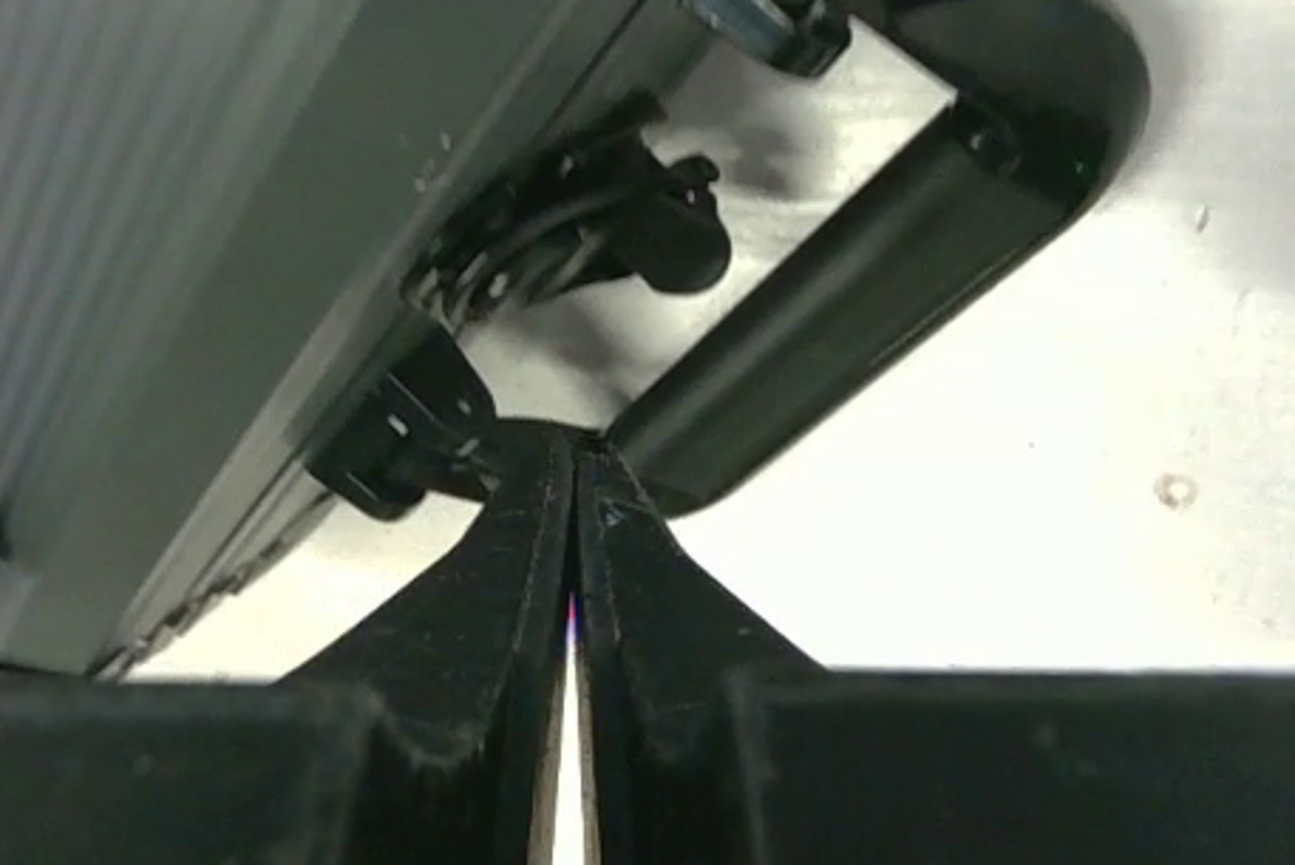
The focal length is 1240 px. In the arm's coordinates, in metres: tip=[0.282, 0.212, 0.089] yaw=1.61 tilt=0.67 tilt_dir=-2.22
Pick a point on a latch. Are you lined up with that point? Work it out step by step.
Latch: at (579, 225)
Spot straight below the gripper: (769, 292)
Offset right in the image: about -0.018 m
Offset up in the image: about 0.017 m
Image right, in the arm's axes = (cos(yaw), sin(yaw)) = (cos(1.61), sin(1.61)) = (-0.039, 0.999)
Image up, in the arm's axes = (-sin(yaw), cos(yaw)) = (-0.999, -0.039)
Move = offset right * image right + offset up * image up = -0.018 * (-0.039, 0.999) + 0.017 * (-0.999, -0.039) = (-0.016, -0.019) m
New position = tip + move = (0.282, 0.212) + (-0.016, -0.019) = (0.266, 0.193) m
Distance to move = sqrt((-0.016)^2 + (-0.019)^2) = 0.025 m
Lined up (within 0.02 m)? 0.025 >= 0.02, so no
